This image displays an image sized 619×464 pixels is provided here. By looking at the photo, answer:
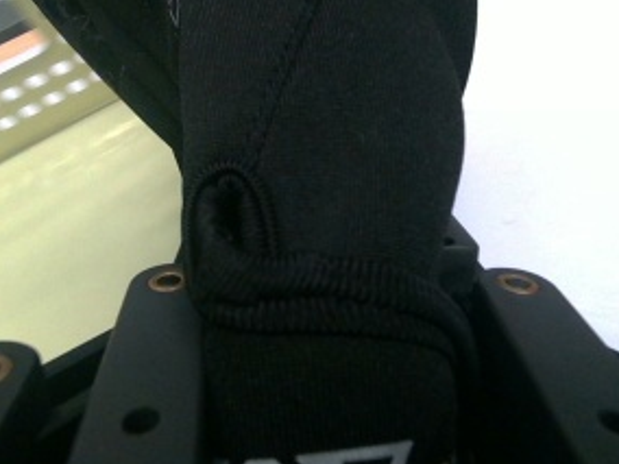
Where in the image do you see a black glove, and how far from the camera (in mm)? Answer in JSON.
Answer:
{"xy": [319, 179], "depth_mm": 68}

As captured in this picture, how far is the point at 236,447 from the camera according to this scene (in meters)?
0.06

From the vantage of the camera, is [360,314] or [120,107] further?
[120,107]

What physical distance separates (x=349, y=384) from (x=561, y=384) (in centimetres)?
2.7

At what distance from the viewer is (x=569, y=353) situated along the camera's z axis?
68mm

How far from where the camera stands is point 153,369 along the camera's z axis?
0.06 m

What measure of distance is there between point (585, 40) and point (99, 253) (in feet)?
0.95

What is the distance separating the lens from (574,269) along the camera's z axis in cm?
22.8

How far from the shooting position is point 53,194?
25.4 centimetres

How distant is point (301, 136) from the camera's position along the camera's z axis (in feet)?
0.23

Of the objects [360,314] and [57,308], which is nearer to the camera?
[360,314]

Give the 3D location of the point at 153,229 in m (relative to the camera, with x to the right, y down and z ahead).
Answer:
(-0.082, -0.001, 0.244)

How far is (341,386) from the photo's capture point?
0.06 m

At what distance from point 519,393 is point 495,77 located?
0.24 meters

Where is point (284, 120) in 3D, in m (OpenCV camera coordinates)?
(-0.004, -0.016, 0.069)

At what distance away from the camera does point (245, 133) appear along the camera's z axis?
69 mm

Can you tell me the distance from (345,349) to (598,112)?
253 mm

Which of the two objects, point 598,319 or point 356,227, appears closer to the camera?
point 356,227
